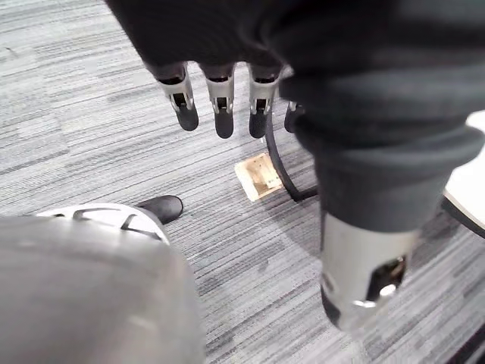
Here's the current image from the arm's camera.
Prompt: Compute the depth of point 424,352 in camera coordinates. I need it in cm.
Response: 66.2

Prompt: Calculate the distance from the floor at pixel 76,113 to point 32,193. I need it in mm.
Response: 212

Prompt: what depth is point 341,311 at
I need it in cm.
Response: 9.3

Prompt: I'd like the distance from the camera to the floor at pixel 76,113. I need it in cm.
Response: 56.4

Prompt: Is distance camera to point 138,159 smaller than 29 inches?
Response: yes

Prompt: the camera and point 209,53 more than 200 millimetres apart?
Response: no

